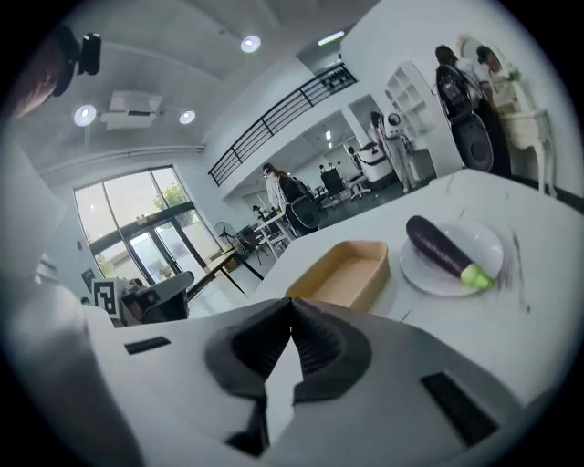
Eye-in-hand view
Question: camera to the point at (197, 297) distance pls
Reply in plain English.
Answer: Somewhere near 3.03 m.

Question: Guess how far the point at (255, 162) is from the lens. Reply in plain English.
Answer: Maybe 4.12 m.

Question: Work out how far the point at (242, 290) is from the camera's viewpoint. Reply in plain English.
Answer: 2.00 m from the camera.

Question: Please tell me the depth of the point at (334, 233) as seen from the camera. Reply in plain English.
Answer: The camera is 0.44 m from the point at (334, 233).

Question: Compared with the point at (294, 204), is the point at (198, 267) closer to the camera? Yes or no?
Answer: no

